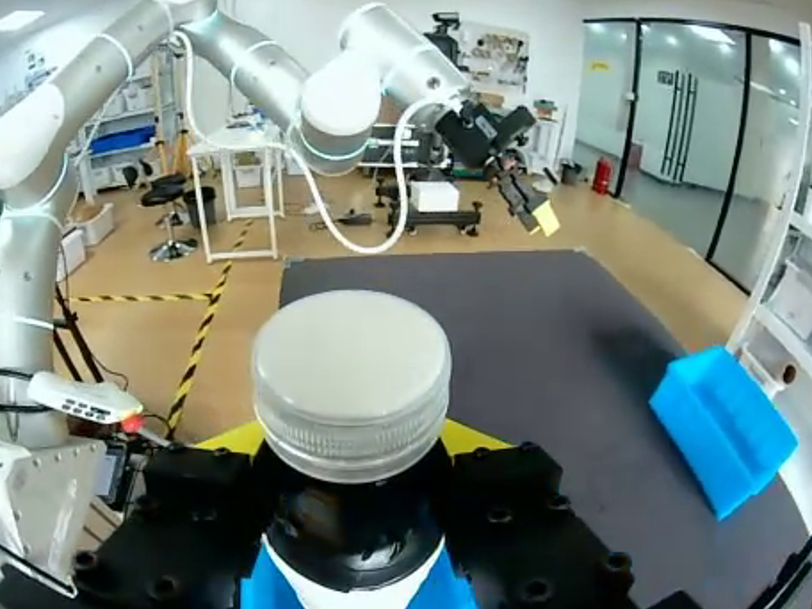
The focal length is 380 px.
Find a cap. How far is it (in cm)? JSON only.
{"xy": [351, 373], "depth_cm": 7.4}
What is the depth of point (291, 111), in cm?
48.4
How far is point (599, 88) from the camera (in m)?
3.613
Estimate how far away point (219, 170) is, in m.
3.645
